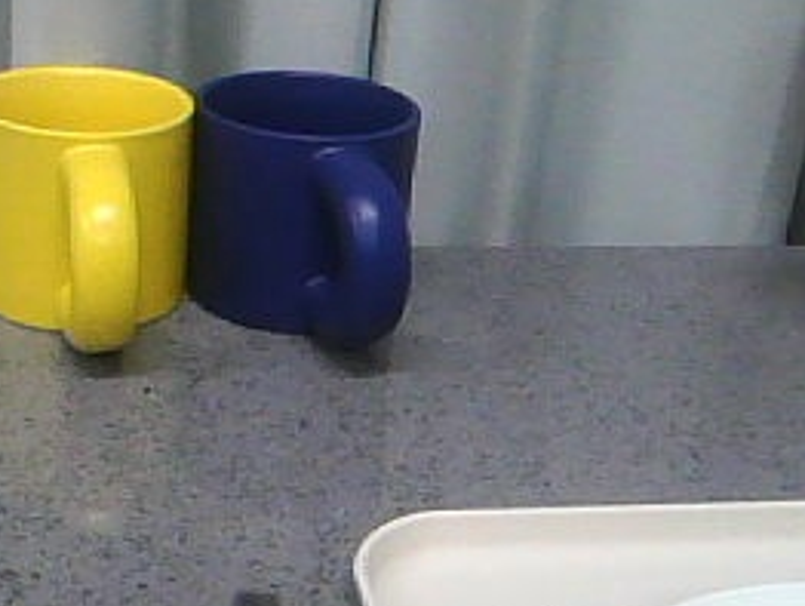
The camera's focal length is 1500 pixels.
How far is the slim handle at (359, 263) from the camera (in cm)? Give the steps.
Real size: about 7.0 cm
Opposite edges: (356, 347), (365, 159)
Size in the image = sqrt((365 - 356)^2 + (347 - 159)^2) = 188 px
Depth = focal length * real size / size in the image = 1500 * 7.0 / 188 = 55.9 cm
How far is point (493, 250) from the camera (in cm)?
67.6
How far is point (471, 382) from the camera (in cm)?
55.8
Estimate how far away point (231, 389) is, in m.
0.55
